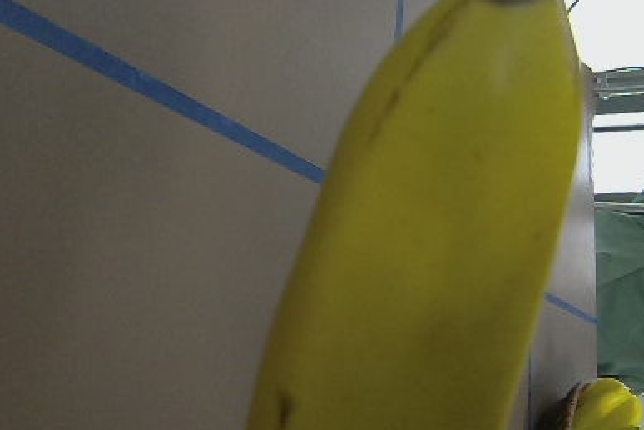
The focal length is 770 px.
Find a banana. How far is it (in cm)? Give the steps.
Pixel: (395, 362)
Edges: (313, 213), (544, 279)
Size in the image = sqrt((544 - 313)^2 + (279 - 213)^2) = 240 px
True size ≈ 3.5 cm
Distance from the camera = focal length * true size / size in the image = 770 * 3.5 / 240 = 11.2 cm
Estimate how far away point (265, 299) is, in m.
0.416
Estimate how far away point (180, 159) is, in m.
0.362
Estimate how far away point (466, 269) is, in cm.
11.0
